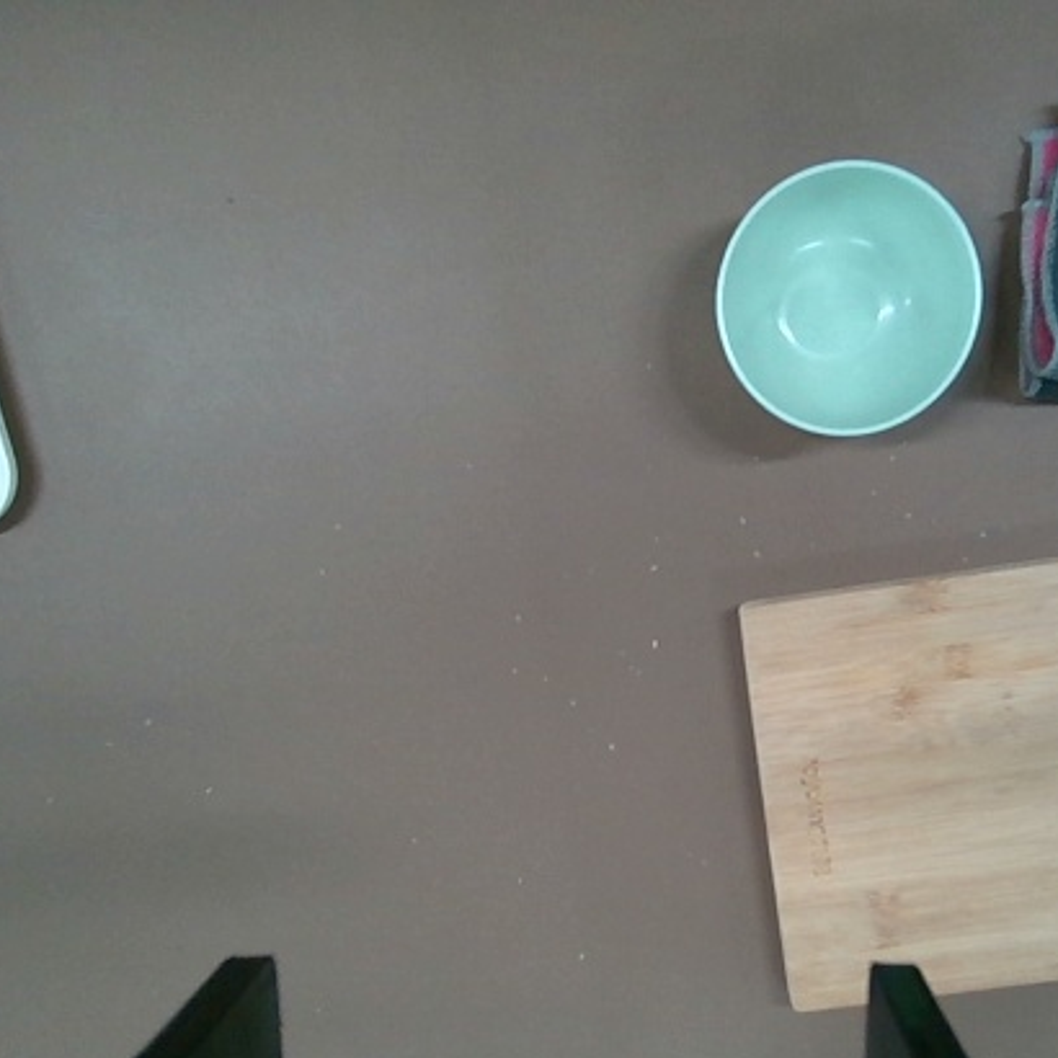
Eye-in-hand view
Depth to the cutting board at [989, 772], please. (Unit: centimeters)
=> 53.6 cm
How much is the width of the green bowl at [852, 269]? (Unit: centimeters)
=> 11.8 cm
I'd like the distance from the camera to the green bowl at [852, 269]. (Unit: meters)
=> 0.483 m
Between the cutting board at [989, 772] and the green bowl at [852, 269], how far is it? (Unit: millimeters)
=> 271 mm
